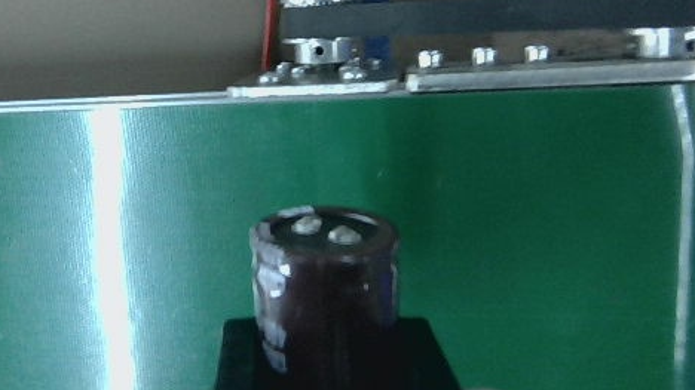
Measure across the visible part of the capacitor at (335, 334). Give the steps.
Actual span: about 2.6 cm
Edge pixels: (262, 334), (391, 334)
Apparent span = 391 - 262 = 129 px
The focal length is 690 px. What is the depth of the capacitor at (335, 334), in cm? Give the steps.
Distance from the camera = focal length * actual span / apparent span = 690 * 2.6 / 129 = 13.9 cm
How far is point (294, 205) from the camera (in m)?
0.200
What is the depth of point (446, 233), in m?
0.194
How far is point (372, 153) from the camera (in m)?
0.194
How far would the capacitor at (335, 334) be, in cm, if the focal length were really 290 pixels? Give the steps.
Distance from the camera = focal length * actual span / apparent span = 290 * 2.6 / 129 = 5.8 cm
